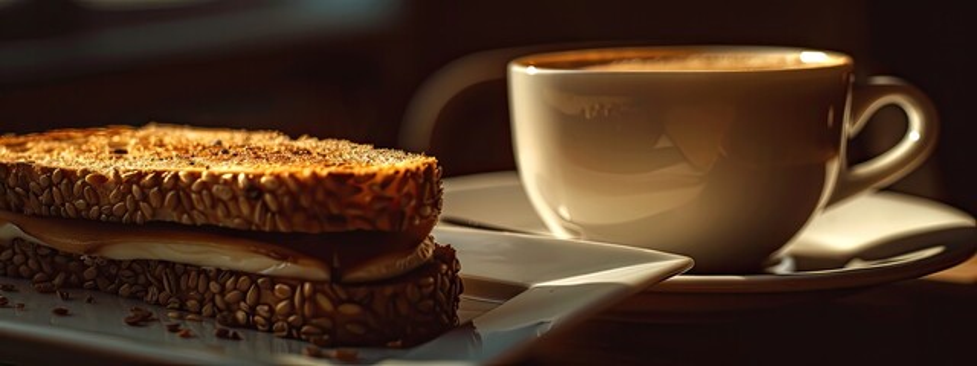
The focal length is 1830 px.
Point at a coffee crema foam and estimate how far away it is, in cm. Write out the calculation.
Pixel: (713, 61)
Edge pixels: (579, 67), (838, 58)
Size in the image = sqrt((838 - 579)**2 + (67 - 58)**2) = 259 px
Actual size ~ 7.4 cm
Depth = focal length * actual size / size in the image = 1830 * 7.4 / 259 = 52.3 cm
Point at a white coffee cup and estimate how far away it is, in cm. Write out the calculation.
Pixel: (701, 144)
Edge pixels: (515, 147), (933, 141)
Size in the image = sqrt((933 - 515)**2 + (147 - 141)**2) = 418 px
Actual size ~ 10.9 cm
Depth = focal length * actual size / size in the image = 1830 * 10.9 / 418 = 47.7 cm
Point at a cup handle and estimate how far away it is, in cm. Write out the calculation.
Pixel: (901, 150)
Edge pixels: (831, 203), (912, 86)
Size in the image = sqrt((912 - 831)**2 + (203 - 86)**2) = 142 px
Actual size ~ 4.0 cm
Depth = focal length * actual size / size in the image = 1830 * 4.0 / 142 = 51.5 cm
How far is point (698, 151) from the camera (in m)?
0.47
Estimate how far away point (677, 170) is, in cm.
47.1
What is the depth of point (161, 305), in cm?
43.2
